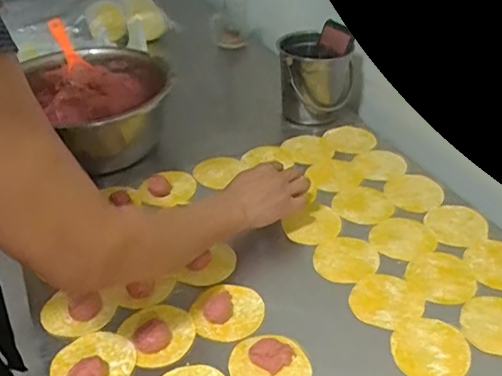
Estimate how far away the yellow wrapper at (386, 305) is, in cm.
64.2
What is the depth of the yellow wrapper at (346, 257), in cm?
69.9
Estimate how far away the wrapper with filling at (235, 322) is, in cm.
62.7
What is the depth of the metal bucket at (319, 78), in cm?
97.1
